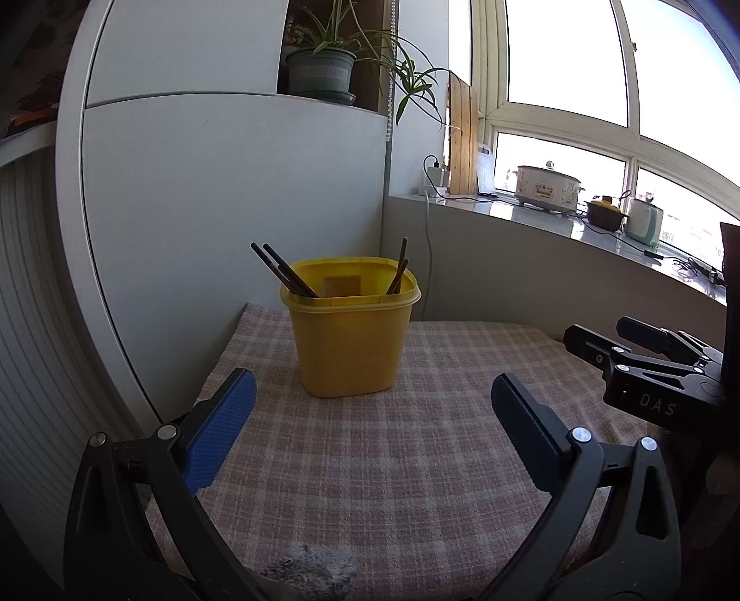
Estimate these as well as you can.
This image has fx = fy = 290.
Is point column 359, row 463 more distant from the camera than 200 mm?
yep
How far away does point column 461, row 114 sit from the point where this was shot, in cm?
81.8 cm
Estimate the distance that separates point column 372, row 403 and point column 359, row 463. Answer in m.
0.087 m
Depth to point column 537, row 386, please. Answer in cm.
34.7 cm
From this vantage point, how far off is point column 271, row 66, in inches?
13.1 in
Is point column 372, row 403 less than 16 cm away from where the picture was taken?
nope
